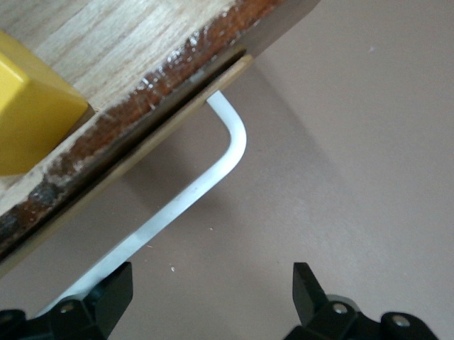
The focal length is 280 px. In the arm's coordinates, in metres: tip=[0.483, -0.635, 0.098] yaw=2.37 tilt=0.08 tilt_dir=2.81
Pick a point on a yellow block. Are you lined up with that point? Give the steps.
Yellow block: at (41, 106)
Where the gripper would land: (211, 230)
Error right in the picture: about -0.098 m
Error up in the picture: about 0.103 m
Picture right, in the arm's axes = (cos(yaw), sin(yaw)) = (cos(2.37), sin(2.37)) = (-0.717, 0.697)
Picture up, in the arm's axes = (-sin(yaw), cos(yaw)) = (-0.697, -0.717)
Move = error right * picture right + error up * picture up = -0.098 * (-0.717, 0.697) + 0.103 * (-0.697, -0.717) = (-0.002, -0.142) m
New position = tip + move = (0.483, -0.635) + (-0.002, -0.142) = (0.481, -0.777) m
Length of the move = sqrt((-0.002)^2 + (-0.142)^2) = 0.142 m
Lined up (within 0.02 m)? 0.142 >= 0.02, so no
